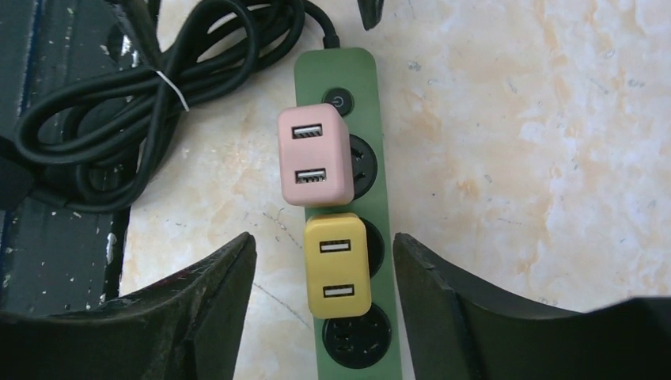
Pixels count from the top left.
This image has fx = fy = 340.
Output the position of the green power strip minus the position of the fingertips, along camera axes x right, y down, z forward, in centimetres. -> (0.1, -8.8, 3.8)
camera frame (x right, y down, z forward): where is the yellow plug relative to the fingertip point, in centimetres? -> (0.4, 0.1, -1.1)
